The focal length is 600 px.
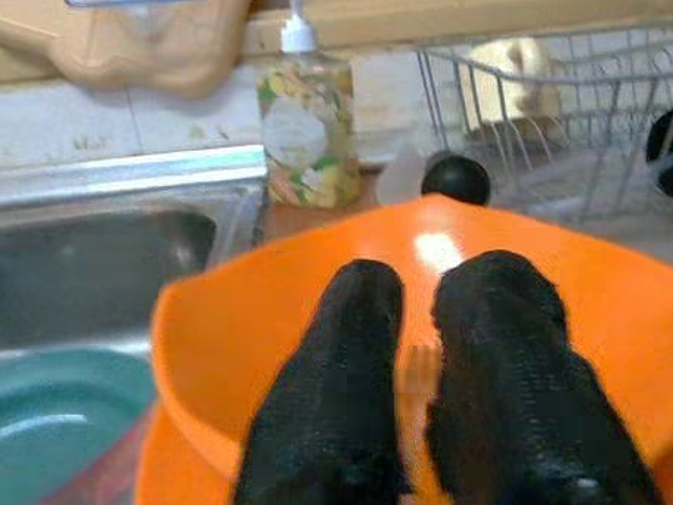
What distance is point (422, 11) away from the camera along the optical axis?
0.59m

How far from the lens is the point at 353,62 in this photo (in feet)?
1.96

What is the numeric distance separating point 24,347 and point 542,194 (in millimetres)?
493

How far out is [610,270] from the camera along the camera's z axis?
24.7 cm

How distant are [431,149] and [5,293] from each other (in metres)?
0.42

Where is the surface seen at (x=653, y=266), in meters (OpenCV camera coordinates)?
(0.128, 0.006, 0.233)

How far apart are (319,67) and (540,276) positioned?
415 mm

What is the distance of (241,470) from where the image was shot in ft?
0.21

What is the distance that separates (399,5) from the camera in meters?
0.59

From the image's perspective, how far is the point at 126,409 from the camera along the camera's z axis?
0.46 metres

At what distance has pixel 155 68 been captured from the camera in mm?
584

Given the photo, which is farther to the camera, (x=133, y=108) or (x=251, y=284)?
(x=133, y=108)

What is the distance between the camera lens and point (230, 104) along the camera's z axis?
2.027 feet

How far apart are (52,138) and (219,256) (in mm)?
308

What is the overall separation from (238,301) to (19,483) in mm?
268

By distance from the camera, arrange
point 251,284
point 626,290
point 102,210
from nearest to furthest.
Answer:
point 626,290, point 251,284, point 102,210

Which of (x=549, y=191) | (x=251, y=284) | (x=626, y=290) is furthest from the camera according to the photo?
(x=549, y=191)

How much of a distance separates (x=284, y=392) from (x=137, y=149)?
0.61 m

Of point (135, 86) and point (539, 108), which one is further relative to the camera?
point (135, 86)

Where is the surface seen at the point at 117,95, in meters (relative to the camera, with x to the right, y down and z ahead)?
(-0.224, -0.161, 0.614)

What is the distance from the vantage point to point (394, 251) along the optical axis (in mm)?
298

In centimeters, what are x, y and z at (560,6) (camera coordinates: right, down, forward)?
(23.1, -25.3, 58.7)
